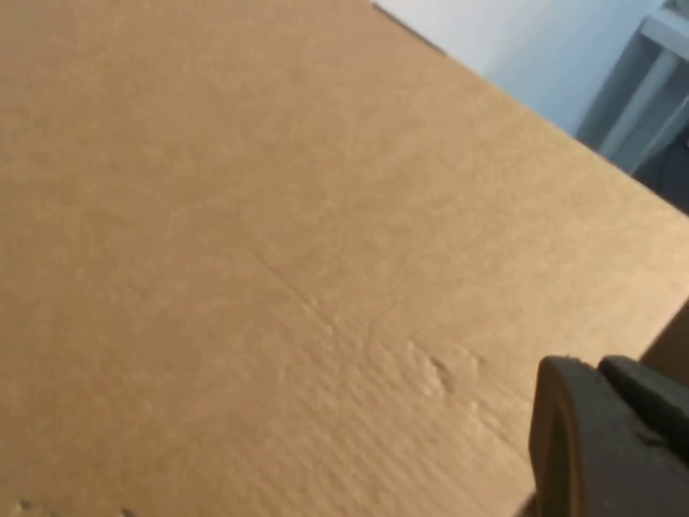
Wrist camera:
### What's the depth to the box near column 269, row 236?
~8.1 inches.

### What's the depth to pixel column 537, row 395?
~4.6 inches.

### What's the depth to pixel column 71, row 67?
~9.4 inches.

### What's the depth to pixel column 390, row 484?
~6.3 inches.

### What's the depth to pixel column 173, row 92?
~9.6 inches.

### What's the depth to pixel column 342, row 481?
~6.2 inches.

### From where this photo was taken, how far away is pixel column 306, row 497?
~6.0 inches.

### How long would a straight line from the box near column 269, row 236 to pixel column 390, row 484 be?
~3.3 inches.

